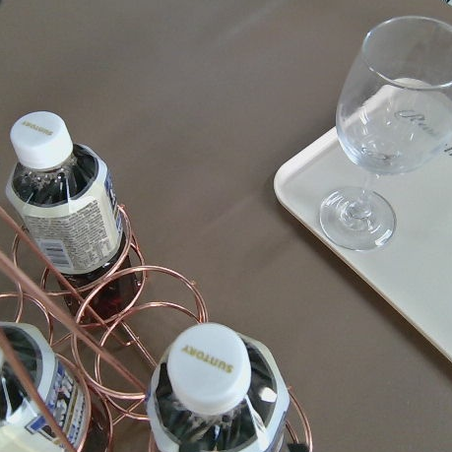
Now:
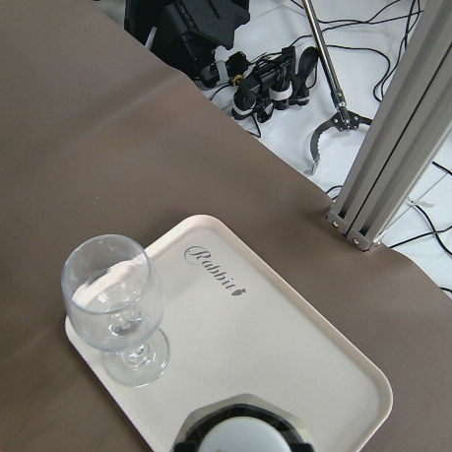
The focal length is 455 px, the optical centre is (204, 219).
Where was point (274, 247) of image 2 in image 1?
out of view
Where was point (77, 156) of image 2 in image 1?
[252, 34]
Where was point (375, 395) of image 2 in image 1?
out of view
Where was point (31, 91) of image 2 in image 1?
out of view
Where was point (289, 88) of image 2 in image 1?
out of view
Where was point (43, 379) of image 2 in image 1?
[255, 243]
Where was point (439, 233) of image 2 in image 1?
out of view
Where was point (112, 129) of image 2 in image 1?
[287, 7]
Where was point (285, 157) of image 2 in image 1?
out of view
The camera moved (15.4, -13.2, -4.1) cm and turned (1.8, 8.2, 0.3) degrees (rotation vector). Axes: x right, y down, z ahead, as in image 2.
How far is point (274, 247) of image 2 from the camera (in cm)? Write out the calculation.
Same point in image 1: out of view, so can't triangulate
Estimated depth ≈ 56.3 cm
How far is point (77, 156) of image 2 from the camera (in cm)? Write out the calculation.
Same point in image 1: (252, 34)
Lens distortion: small
Corrected for the turn = (252, 34) rotated by (-1.8, -8.2, -0.3) degrees = (186, 51)
Shift in x = 186 − 77 = 109 px
Pixels from centre = 186 − 204 = -18 px
Depth = (focal length × move right − pixels from centre × move ahead) ÷ shift = (455 × 15.4 − (-18) × (-4.1)) ÷ 109 = (7007 − 73.8) ÷ 109 = 6933.2 ÷ 109 = 63.6 cm
